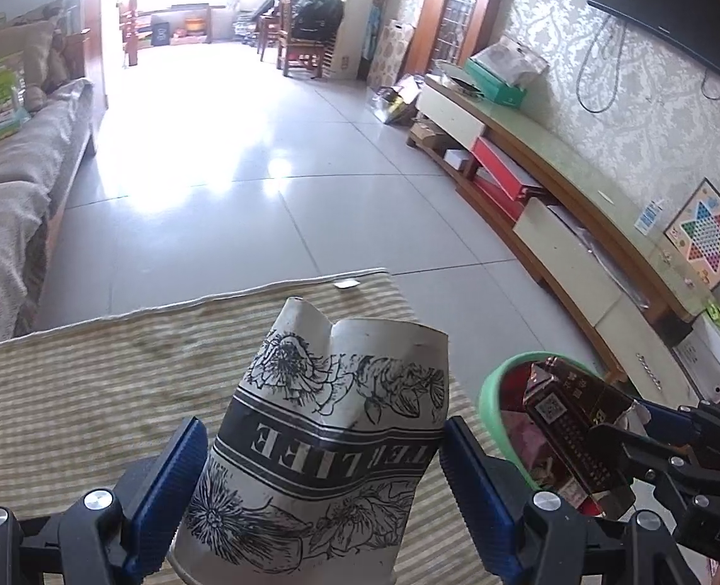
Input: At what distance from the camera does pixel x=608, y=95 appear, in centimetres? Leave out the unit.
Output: 121.4
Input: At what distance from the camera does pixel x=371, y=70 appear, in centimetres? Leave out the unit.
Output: 266.5
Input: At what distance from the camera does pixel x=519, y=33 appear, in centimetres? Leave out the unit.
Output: 151.1
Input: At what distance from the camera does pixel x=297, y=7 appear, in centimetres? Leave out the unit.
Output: 224.4
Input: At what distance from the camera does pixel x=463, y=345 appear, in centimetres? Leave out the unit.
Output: 104.6
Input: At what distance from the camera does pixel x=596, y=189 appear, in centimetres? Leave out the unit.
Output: 114.7
